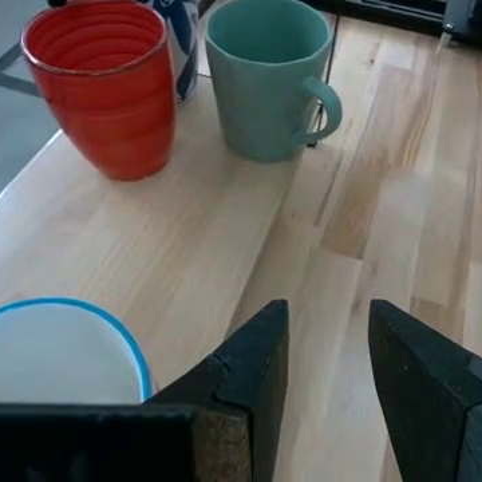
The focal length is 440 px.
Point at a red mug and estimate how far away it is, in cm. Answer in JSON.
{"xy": [94, 42], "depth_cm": 29.8}
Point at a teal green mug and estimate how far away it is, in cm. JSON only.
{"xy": [267, 34], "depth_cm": 33.4}
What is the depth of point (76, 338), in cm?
16.0
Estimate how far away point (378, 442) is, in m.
0.283
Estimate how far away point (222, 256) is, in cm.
30.4
